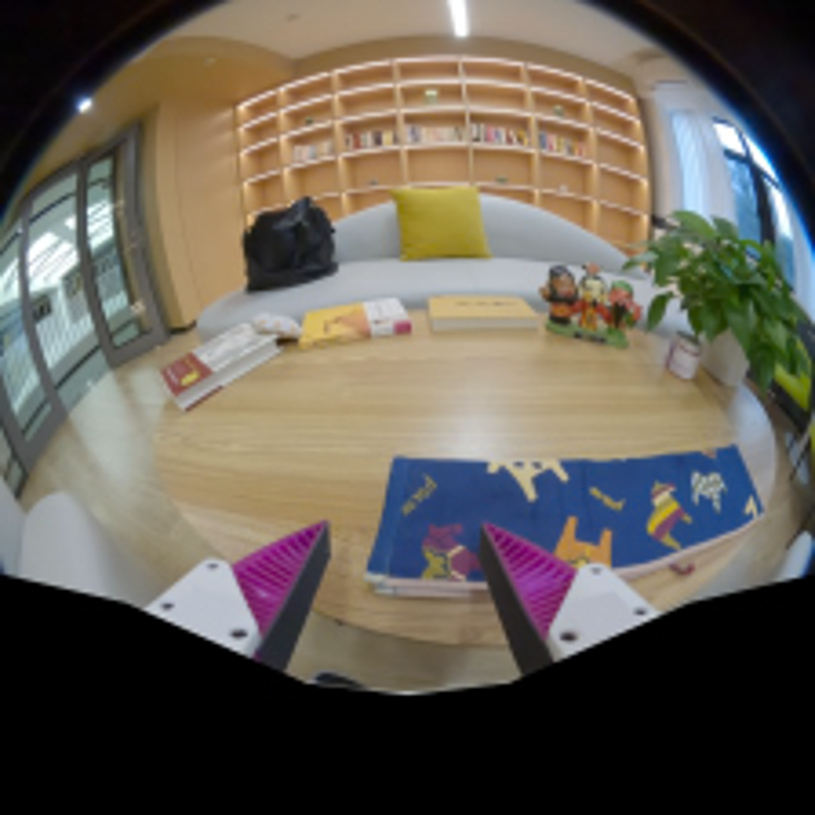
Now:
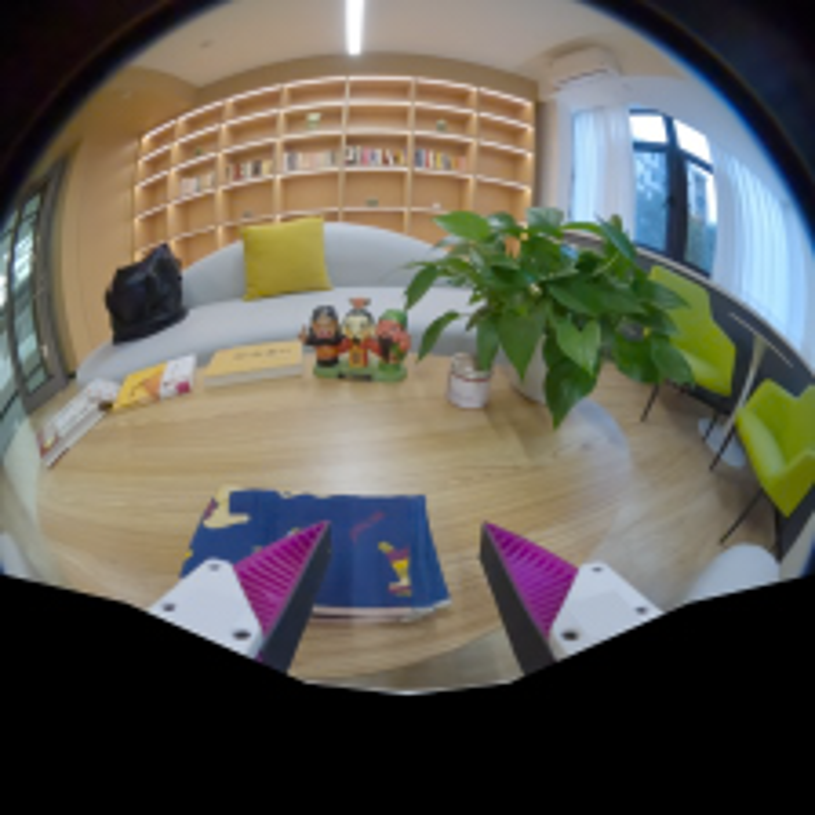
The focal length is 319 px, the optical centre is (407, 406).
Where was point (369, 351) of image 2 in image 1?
[597, 315]
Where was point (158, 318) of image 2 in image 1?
[309, 268]
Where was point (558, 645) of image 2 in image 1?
on the gripper
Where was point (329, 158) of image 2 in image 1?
[453, 133]
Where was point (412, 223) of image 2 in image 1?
[544, 204]
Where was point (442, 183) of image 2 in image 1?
[567, 167]
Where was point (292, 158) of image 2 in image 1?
[415, 131]
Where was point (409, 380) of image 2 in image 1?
[632, 347]
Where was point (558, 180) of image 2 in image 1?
[670, 176]
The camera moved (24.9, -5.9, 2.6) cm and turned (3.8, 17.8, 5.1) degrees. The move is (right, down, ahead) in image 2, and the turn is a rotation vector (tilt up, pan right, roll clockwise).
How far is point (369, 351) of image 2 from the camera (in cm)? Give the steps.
Match in image 1: (597, 315)
Lens distortion: too large to triangulate
Estimated depth ≈ 58.2 cm
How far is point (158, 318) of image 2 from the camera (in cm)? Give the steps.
Match in image 1: (309, 268)
Lens distortion: too large to triangulate
Estimated depth ≈ 92.0 cm
